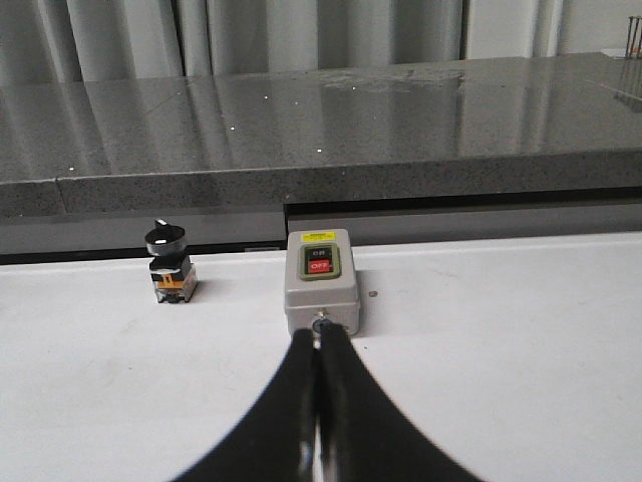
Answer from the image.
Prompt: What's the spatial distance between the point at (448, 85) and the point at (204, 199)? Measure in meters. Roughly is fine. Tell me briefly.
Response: The 3D distance between the point at (448, 85) and the point at (204, 199) comes to 0.49 m.

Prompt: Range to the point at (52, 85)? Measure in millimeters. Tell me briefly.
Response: The range from the camera to the point at (52, 85) is 1002 mm.

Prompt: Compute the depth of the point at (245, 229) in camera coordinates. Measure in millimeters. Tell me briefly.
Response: The point at (245, 229) lies at roughly 535 mm from the camera.

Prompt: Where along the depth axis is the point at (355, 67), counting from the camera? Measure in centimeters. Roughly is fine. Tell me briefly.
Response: From where the picture was taken, the point at (355, 67) is about 108 cm away.

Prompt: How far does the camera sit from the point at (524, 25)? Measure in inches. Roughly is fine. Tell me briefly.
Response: The z-distance from the camera to the point at (524, 25) is 40 in.

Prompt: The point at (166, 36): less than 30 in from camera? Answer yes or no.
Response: no

